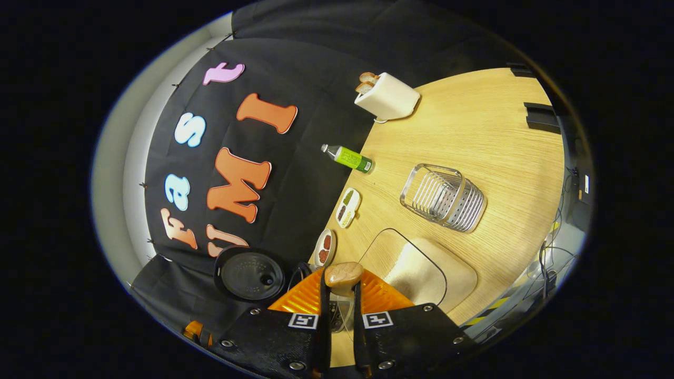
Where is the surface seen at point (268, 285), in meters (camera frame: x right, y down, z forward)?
(-0.219, 0.332, 0.427)

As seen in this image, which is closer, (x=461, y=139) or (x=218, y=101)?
(x=461, y=139)

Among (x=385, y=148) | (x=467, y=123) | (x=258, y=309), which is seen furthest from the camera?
(x=385, y=148)

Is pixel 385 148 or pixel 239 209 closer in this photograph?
pixel 385 148

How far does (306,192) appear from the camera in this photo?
2.794ft

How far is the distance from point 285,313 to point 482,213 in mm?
267

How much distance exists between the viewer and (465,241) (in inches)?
7.77

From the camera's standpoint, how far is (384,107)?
46.5 centimetres

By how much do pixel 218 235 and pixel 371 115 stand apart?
1.18m

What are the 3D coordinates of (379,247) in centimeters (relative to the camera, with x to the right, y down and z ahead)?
(10.9, 16.1, 41.5)

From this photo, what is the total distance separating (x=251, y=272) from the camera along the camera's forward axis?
1.339ft

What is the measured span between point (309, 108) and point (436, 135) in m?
0.62

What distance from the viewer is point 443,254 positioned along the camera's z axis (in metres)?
0.22

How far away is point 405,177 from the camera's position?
0.42 meters

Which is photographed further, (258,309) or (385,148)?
(385,148)

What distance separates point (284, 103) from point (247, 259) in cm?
77.1

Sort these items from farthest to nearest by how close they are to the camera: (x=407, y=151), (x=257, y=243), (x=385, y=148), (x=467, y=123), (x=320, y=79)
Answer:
(x=257, y=243) > (x=320, y=79) > (x=385, y=148) > (x=407, y=151) > (x=467, y=123)

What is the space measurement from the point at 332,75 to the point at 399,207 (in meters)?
0.81

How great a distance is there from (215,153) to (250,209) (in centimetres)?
39.5

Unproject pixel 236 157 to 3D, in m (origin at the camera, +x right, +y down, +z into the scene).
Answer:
(-0.507, -0.206, 0.716)

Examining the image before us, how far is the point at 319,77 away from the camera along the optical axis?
0.67m

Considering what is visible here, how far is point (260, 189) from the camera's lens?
794 mm

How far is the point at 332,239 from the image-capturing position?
67.9 centimetres
